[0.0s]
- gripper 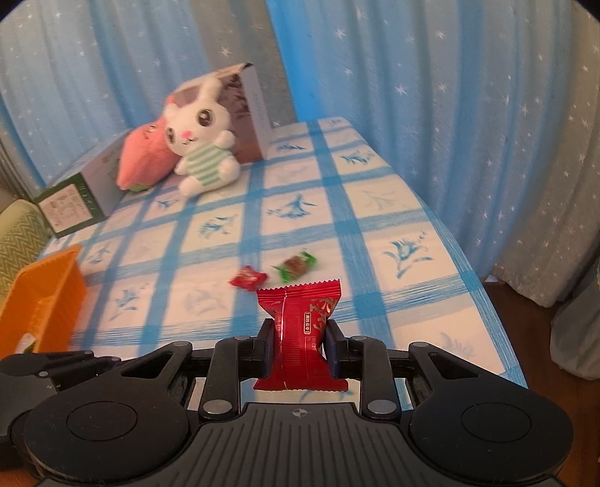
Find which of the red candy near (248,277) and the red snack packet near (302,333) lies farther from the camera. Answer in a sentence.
Measured from the camera, the farther of the red candy near (248,277) and the red snack packet near (302,333) is the red candy.
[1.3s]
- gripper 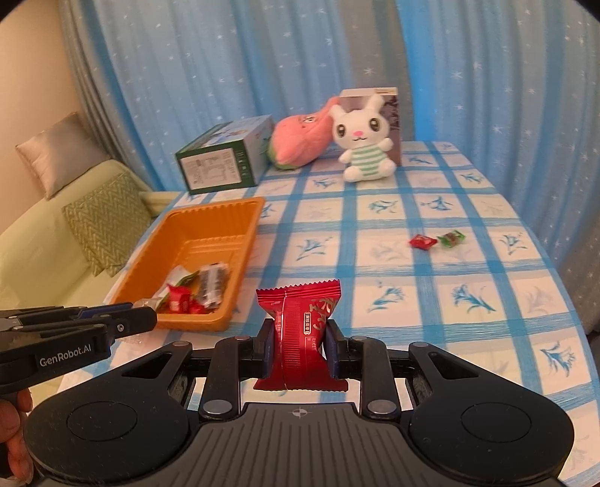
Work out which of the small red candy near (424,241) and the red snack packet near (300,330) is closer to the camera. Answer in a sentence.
Comparing how far the small red candy near (424,241) and the red snack packet near (300,330) are from the camera, the nearer is the red snack packet.
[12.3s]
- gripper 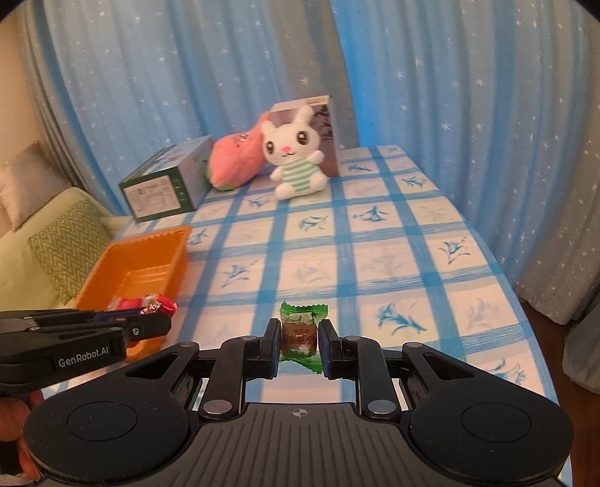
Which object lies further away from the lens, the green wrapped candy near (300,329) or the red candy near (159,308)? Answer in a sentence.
Given the green wrapped candy near (300,329) and the red candy near (159,308), the farther one from the lens is the red candy.
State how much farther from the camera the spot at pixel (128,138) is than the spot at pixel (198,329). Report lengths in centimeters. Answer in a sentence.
Relative to the spot at pixel (198,329), the spot at pixel (128,138) is further back by 63.1 cm.
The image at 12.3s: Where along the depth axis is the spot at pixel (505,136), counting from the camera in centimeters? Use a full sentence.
The distance from the camera to the spot at pixel (505,136) comes out to 60.5 cm.
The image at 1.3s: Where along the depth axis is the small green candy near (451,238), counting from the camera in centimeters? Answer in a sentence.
Relative to the camera, the small green candy near (451,238) sits at a depth of 39.9 cm.
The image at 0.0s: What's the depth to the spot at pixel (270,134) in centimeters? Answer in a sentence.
Relative to the camera, the spot at pixel (270,134) sits at a depth of 57.2 cm.
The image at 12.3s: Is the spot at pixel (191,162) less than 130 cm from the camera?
yes
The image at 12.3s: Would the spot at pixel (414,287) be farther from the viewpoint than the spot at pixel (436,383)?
yes
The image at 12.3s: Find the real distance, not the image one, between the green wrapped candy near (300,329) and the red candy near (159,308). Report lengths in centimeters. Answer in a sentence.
The 3D distance between the green wrapped candy near (300,329) and the red candy near (159,308) comes to 12.8 cm.
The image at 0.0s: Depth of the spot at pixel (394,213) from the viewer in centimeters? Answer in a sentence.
The depth at the spot at pixel (394,213) is 33.3 cm.
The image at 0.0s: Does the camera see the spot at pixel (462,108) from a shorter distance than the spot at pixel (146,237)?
no
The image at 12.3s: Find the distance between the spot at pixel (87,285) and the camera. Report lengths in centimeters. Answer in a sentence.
The estimated depth of the spot at pixel (87,285) from the camera is 40.7 cm.
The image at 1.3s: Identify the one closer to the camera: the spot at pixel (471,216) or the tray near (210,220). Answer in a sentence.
Comparing the spot at pixel (471,216) with the tray near (210,220), the nearer to the camera is the spot at pixel (471,216).
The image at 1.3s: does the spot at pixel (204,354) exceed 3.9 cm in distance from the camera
yes
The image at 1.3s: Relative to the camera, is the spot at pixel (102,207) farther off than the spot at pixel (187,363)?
yes
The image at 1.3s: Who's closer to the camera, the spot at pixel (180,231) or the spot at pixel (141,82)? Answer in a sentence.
Comparing how far the spot at pixel (180,231) and the spot at pixel (141,82) are from the camera, the nearer is the spot at pixel (180,231).
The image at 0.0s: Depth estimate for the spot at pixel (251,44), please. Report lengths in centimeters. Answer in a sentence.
Along the camera's viewing axis, the spot at pixel (251,44) is 49.0 cm out.
